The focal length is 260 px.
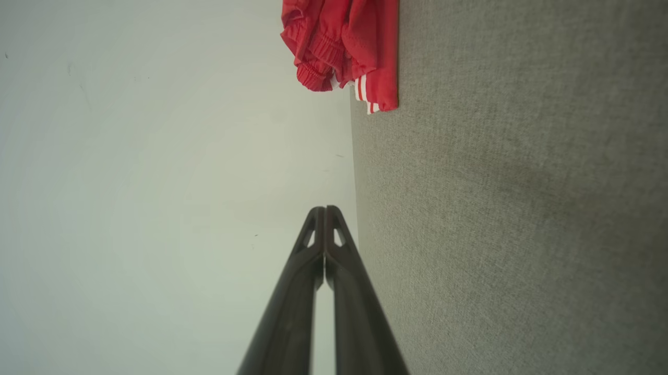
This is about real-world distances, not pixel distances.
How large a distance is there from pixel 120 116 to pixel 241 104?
0.729 ft

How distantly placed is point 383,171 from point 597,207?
0.16m

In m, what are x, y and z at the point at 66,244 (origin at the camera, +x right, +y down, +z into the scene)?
(-0.612, 0.133, 0.558)

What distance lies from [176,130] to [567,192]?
1.868 feet

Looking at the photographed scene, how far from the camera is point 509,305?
120 mm

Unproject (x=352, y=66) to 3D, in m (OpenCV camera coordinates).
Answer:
(0.014, -0.093, 0.199)

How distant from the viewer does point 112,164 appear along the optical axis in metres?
0.50

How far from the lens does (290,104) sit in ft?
1.66

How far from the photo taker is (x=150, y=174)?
1.710 ft

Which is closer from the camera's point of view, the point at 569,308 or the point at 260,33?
the point at 569,308

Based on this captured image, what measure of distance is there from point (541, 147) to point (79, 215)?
77.1 cm

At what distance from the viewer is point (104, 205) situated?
53.5 cm

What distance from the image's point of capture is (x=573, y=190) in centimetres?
8.4

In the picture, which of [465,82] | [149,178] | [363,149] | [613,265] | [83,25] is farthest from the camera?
[149,178]

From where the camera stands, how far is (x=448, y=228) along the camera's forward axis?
0.505 ft

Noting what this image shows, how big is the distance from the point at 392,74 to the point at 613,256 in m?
0.15

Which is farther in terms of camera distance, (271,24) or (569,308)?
(271,24)

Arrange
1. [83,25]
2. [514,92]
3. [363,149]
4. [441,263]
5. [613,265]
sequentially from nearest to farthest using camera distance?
[613,265]
[514,92]
[441,263]
[363,149]
[83,25]

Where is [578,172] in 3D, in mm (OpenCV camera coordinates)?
(79, -4, 81)

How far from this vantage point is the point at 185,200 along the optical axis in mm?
558

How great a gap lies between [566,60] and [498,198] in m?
0.06

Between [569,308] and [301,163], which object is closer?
[569,308]

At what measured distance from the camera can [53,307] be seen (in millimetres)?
630
